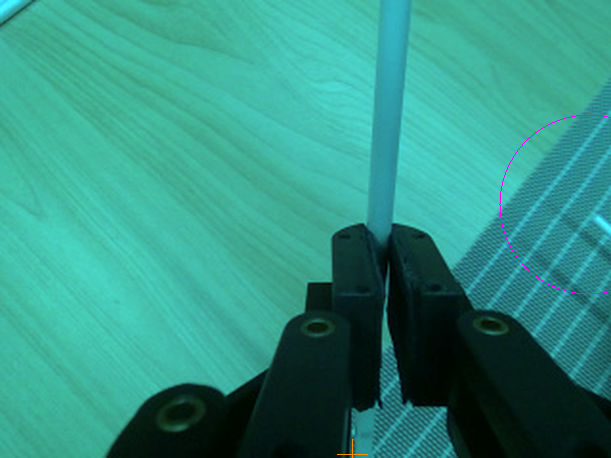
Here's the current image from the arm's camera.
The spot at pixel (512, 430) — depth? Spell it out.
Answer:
Fifty millimetres.
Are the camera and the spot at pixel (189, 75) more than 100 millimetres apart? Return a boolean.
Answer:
True
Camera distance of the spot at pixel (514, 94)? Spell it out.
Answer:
Two hundred twenty-six millimetres.
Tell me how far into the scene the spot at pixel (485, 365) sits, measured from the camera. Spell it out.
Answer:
Fifty-eight millimetres.
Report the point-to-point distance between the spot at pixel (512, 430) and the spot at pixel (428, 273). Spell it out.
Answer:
Thirty-three millimetres.
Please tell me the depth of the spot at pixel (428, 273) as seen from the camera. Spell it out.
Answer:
Seventy-eight millimetres.
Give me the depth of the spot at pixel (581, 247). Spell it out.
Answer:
Two hundred four millimetres.
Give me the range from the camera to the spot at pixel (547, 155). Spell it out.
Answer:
Two hundred sixteen millimetres.
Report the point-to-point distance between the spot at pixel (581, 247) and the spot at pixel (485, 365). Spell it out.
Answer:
One hundred eighty-eight millimetres.
